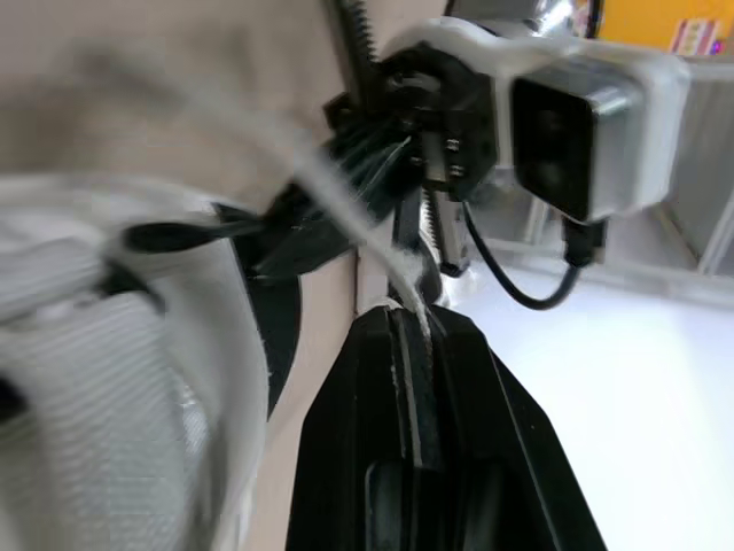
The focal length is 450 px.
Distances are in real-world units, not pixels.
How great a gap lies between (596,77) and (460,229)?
78mm

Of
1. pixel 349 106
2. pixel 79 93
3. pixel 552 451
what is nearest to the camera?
pixel 552 451

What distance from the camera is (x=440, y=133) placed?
0.156m

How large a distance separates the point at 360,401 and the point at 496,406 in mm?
19

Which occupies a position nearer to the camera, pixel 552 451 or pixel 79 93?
pixel 552 451

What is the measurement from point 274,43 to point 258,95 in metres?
0.028

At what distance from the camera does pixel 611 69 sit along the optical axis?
12.8 centimetres

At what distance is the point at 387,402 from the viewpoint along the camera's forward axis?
64 mm

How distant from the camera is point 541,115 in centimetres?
14.0

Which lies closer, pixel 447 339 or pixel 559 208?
pixel 447 339

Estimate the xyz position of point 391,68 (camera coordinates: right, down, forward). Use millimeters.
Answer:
(9, -77, 164)

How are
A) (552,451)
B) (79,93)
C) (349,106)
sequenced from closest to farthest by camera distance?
(552,451) → (79,93) → (349,106)

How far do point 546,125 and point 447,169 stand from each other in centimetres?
3.6

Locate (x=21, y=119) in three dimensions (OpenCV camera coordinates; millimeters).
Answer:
(-86, -40, 112)

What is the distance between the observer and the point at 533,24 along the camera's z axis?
0.202 meters

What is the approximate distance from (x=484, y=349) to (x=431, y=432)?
1.8cm

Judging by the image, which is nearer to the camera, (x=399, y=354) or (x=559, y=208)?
(x=399, y=354)

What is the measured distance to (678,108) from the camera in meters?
0.125

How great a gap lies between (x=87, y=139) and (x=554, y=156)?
0.461ft

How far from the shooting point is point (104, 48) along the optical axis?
0.131 m

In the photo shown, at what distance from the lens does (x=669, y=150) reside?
13.0 centimetres

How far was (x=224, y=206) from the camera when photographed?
0.129m

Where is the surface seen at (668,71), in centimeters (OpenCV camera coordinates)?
(8.2, -5.7, 12.2)
